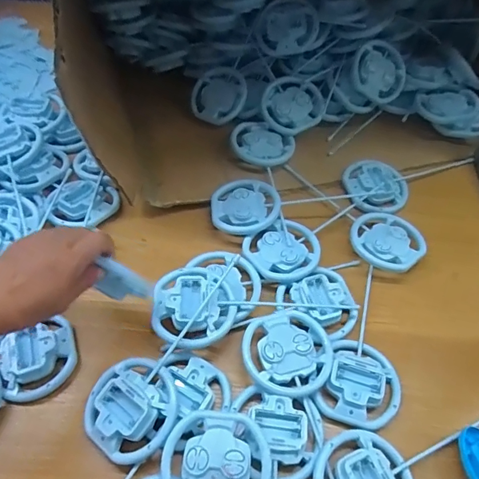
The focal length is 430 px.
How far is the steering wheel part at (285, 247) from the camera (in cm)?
57.9
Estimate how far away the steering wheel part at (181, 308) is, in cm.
51.3
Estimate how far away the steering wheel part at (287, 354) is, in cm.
49.6
